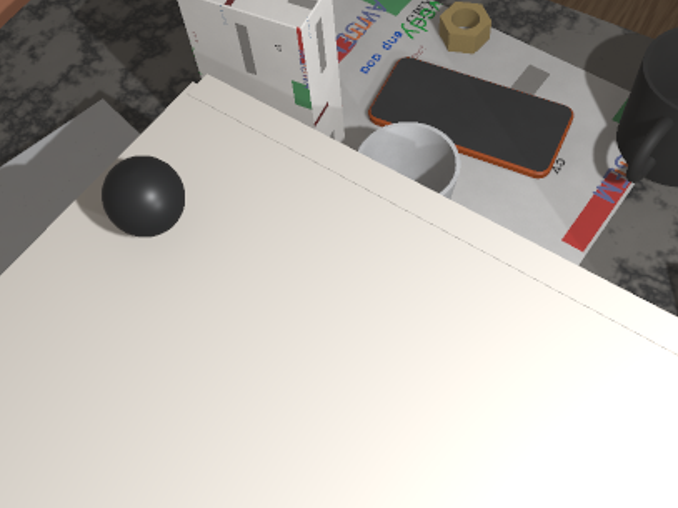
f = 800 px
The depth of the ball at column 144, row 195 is 37.8 cm.
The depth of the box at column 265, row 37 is 49.1 cm.
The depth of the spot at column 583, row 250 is 59.1 cm.
